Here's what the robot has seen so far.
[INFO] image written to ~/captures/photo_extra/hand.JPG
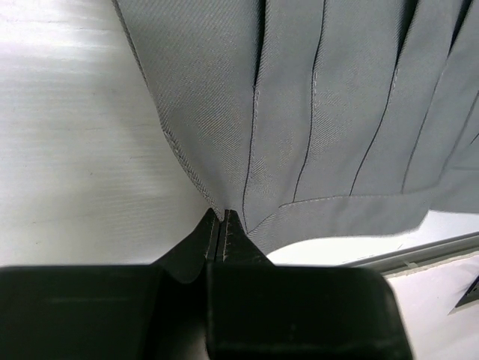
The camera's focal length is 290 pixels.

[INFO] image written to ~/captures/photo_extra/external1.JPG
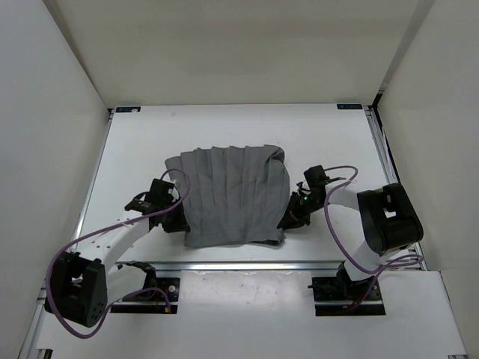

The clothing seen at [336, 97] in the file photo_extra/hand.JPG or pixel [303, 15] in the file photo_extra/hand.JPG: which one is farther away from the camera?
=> The clothing seen at [336, 97] in the file photo_extra/hand.JPG.
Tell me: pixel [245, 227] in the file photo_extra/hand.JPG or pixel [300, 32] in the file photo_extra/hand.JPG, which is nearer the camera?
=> Pixel [300, 32] in the file photo_extra/hand.JPG.
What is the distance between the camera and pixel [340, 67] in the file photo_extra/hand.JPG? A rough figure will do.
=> 16 centimeters.
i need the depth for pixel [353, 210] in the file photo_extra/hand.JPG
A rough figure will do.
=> 23 centimeters.
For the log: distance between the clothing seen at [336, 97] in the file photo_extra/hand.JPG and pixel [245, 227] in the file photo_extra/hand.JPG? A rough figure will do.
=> 10 centimeters.
